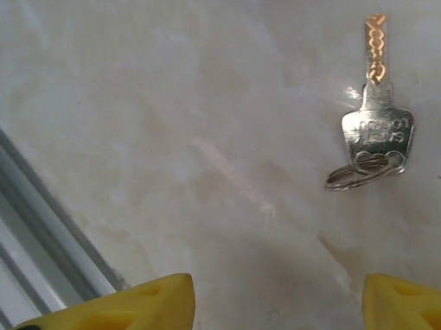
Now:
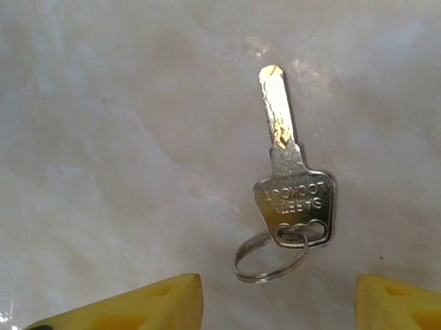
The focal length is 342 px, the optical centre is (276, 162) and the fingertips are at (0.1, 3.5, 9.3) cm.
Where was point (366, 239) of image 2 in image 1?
[432, 160]
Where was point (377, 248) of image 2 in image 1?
[439, 169]
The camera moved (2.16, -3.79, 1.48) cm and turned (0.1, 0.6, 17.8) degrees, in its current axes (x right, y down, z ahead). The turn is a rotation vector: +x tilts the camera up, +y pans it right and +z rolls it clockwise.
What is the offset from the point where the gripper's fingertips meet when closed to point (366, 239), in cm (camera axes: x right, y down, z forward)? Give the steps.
Match in image 1: (432, 160)
Lens distortion: small
Without the rotation = (432, 160) rotated by (-0.1, -0.6, -17.8) degrees = (420, 114)
Shift in y = 114 - 239 = -125 px
Pixels from centre = 114 - 162 = -48 px
Depth = (focal length * move down - pixels from centre * move ahead) / shift = (342 * (-3.79) - (-48) * 1.48) / (-125) = (-1296.18 - (-71.04)) / (-125) = -1225.14 / (-125) = 9.8 cm
Right of the camera = (x - centre x) * depth / focal length = (366 - 276) * 9.8 / 342 = 2.6 cm
Down from the camera = (y - centre y) * depth / focal length = (239 - 162) * 9.8 / 342 = 2.2 cm
Offset = (right, down, depth) - fingertips = (2.6, 2.2, 9.8) - (0.1, 3.5, 9.3) = (2.5, -1.3, 0.5) cm
Between the fingers? maybe
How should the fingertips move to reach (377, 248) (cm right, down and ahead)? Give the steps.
Match in image 1: (439, 169)
Lens distortion: small
Without the rotation = (439, 169) rotated by (-0.1, -0.6, -17.8) degrees = (429, 120)
Shift in y = 120 - 248 = -128 px
Pixels from centre = 120 - 162 = -42 px
Depth = (focal length * move down - pixels from centre * move ahead) / shift = (342 * (-3.79) - (-42) * 1.48) / (-128) = (-1296.18 - (-62.16)) / (-128) = -1234.02 / (-128) = 9.6 cm
Right of the camera = (x - centre x) * depth / focal length = (377 - 276) * 9.6 / 342 = 2.8 cm
Down from the camera = (y - centre y) * depth / focal length = (248 - 162) * 9.6 / 342 = 2.4 cm
Offset = (right, down, depth) - fingertips = (2.8, 2.4, 9.6) - (0.1, 3.5, 9.3) = (2.7, -1.1, 0.3) cm
Between the fingers? maybe
